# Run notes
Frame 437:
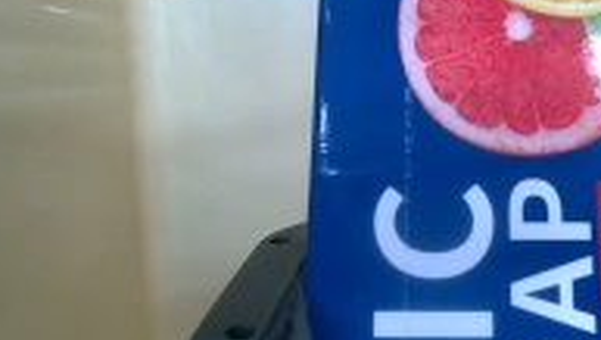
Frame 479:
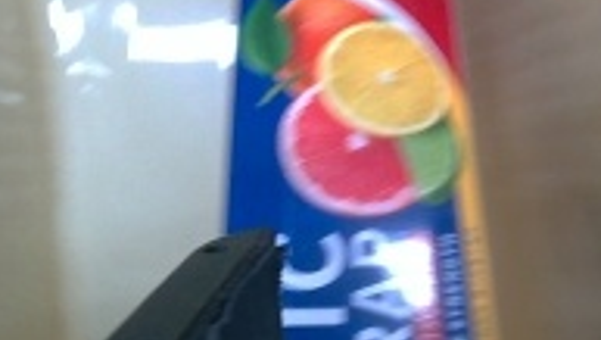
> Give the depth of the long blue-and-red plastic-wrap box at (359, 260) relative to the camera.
Roughly 14.1 centimeters.
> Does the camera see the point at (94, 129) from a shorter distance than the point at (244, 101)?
no
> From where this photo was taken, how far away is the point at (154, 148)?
I'd estimate 25.2 centimeters.
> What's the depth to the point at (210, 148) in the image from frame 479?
25.3 centimeters.
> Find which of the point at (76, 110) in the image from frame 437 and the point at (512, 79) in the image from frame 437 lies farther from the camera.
The point at (76, 110) in the image from frame 437 is farther.
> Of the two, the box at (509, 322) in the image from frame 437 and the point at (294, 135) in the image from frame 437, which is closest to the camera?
Closer: the box at (509, 322) in the image from frame 437
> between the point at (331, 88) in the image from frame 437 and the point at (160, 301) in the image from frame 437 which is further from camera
The point at (160, 301) in the image from frame 437, it's more distant.
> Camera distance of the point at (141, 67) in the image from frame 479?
It's roughly 25.1 centimeters from the lens.
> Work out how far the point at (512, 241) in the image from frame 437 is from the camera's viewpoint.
Depth: 8.0 centimeters.
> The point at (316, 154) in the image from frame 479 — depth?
The depth is 15.1 centimeters.
